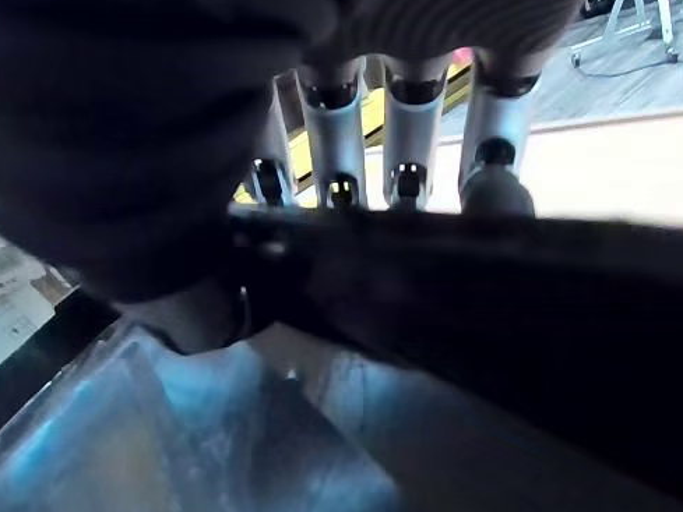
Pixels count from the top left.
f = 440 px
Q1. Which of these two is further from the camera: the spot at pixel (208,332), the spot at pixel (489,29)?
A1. The spot at pixel (208,332) is further.

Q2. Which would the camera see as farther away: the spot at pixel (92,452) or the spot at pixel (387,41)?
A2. The spot at pixel (92,452) is further.

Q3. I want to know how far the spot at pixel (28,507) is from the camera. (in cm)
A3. Roughly 15 centimeters.

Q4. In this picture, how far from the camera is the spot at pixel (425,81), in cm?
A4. About 11 centimeters.

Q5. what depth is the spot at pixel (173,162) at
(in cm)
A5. I'd estimate 7 centimeters.

